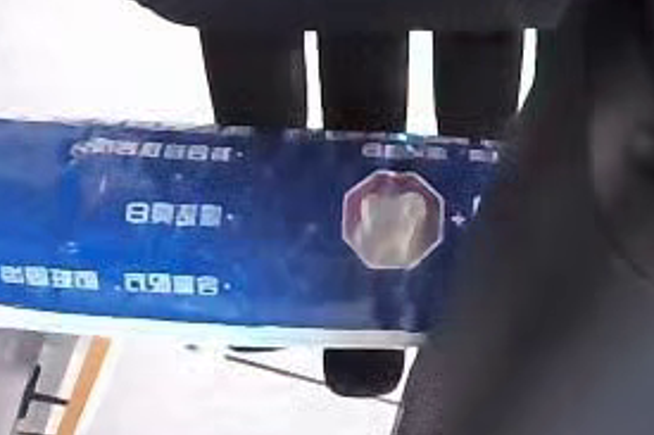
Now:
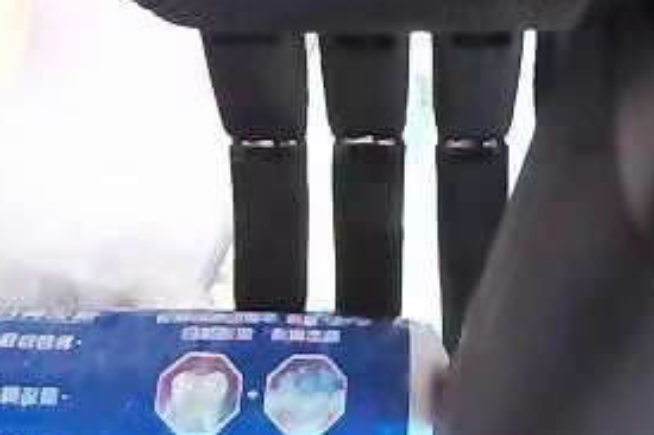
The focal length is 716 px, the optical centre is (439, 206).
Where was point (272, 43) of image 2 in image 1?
on the gripper
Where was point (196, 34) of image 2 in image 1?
on the gripper
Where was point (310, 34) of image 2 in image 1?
on the gripper
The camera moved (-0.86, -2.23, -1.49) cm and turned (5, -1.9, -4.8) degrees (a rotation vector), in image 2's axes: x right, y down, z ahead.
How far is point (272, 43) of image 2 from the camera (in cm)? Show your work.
In image 1: it moves with the camera, so can't triangulate
Estimated depth ~ 5.5 cm
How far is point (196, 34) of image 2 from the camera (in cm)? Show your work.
In image 1: it moves with the camera, so can't triangulate
Estimated depth ~ 5.1 cm
